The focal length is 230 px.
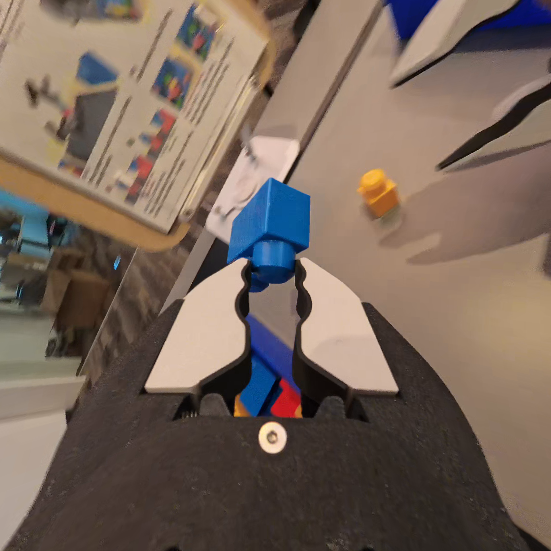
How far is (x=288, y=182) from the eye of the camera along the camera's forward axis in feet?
1.375

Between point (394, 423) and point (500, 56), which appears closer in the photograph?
point (394, 423)

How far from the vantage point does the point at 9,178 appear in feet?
0.842

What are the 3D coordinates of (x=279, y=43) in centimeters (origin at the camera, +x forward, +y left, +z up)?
(184.3, -3.5, 184.7)

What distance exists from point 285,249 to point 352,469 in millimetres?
101

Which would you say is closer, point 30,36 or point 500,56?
point 30,36

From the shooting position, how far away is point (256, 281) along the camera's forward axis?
0.153 m

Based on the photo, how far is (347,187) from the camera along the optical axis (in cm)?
34.5

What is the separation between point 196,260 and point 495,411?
1.714 feet

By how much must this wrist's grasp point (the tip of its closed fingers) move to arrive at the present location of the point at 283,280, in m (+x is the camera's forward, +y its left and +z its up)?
(-0.003, -0.006, -0.011)

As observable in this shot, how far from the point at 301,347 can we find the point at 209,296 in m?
0.044

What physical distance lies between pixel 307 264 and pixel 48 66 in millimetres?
351

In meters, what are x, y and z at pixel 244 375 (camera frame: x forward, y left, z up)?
(0.073, 0.010, -0.032)

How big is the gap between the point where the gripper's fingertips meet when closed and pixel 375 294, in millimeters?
191

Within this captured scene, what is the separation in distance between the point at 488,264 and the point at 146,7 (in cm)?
45.3

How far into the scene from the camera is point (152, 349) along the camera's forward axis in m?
0.073

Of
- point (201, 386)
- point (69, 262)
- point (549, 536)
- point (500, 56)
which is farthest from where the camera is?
point (69, 262)

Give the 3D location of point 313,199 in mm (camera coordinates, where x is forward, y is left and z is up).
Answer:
(378, -62, 124)

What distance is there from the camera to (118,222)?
0.310m

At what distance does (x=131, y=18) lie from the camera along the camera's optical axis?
0.252 m

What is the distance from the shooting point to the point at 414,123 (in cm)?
30.9

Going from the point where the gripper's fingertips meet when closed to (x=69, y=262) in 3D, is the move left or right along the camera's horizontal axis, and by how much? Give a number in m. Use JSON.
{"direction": "left", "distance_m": 3.320}

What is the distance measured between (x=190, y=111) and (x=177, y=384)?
1.138ft

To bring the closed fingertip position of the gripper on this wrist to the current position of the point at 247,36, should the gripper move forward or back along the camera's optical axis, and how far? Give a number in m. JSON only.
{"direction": "forward", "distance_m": 0.150}

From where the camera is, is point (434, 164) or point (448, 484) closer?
point (448, 484)

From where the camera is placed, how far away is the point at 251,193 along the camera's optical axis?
0.455 m

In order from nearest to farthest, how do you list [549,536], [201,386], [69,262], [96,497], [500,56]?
[96,497], [201,386], [549,536], [500,56], [69,262]
